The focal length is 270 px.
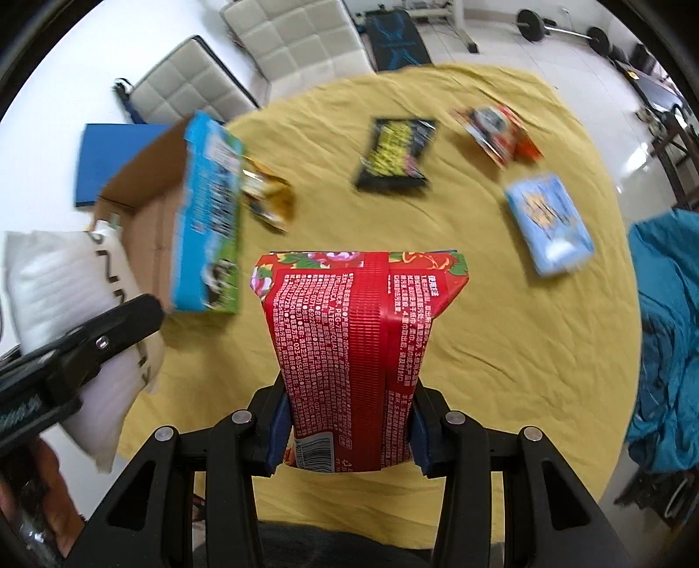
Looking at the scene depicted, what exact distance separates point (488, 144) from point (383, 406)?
27.7cm

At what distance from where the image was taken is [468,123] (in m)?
0.226

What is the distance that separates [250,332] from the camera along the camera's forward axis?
32.2cm

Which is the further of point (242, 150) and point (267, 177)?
point (242, 150)

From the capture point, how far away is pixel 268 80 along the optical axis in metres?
0.799

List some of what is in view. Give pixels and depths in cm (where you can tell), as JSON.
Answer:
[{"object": "white pack", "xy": [69, 314]}, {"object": "box", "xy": [205, 218], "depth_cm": 26.3}, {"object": "red flowered pack", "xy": [354, 350], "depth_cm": 7.9}, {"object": "light blue pack", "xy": [548, 223], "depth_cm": 20.5}, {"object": "blue cloth", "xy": [668, 341]}]

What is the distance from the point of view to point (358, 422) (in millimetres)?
91

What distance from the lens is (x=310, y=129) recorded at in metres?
0.323

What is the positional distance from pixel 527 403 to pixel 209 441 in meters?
0.284

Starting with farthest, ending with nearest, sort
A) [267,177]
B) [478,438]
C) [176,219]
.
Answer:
[176,219], [267,177], [478,438]

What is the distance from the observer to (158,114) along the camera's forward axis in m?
0.672

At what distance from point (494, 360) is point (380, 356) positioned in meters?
0.214

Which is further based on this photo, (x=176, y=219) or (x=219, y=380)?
(x=176, y=219)

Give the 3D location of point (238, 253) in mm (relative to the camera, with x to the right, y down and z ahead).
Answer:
(-140, -58, 332)

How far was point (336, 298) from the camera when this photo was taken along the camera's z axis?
0.256 ft

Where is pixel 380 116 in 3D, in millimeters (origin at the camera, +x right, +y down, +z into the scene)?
(46, -239, 298)

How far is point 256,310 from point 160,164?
308mm

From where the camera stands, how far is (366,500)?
26.1cm
